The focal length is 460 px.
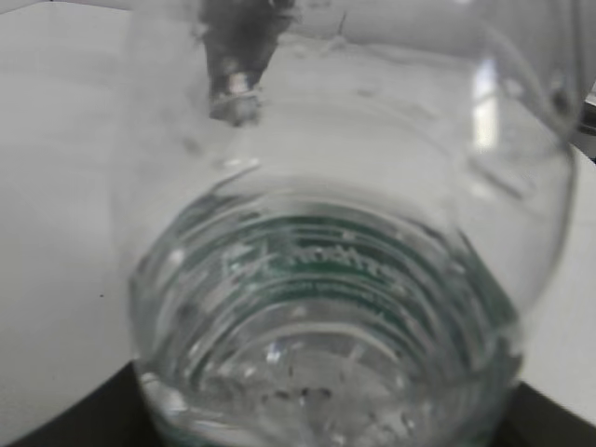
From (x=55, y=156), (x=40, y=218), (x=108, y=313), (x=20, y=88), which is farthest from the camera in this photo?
(x=20, y=88)

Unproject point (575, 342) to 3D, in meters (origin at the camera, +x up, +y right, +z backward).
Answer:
(-0.056, 0.117, -0.194)

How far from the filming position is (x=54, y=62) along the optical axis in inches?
16.73

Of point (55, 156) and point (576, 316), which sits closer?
point (576, 316)

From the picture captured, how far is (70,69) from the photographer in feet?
1.36

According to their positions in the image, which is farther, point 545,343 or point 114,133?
point 114,133

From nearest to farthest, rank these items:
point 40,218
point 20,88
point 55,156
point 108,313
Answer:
point 108,313
point 40,218
point 55,156
point 20,88

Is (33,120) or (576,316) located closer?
(576,316)

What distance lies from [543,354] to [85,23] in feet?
1.93

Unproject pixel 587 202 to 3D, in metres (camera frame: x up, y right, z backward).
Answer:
(0.004, 0.193, -0.309)

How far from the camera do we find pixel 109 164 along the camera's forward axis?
0.913 feet

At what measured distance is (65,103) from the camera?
1.139 ft

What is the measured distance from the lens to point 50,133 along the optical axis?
30.2 centimetres

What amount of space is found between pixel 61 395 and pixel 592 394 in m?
0.19

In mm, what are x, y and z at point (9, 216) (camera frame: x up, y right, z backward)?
(-4, -138, -222)

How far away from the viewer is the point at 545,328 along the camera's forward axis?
0.20 metres

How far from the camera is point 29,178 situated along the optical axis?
253mm

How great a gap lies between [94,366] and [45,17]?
1.809 ft

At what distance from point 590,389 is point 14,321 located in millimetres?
215

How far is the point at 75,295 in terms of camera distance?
184 mm

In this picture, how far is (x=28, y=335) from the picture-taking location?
0.17m

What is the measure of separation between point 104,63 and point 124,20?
0.657 ft

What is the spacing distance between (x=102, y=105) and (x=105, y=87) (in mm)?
45
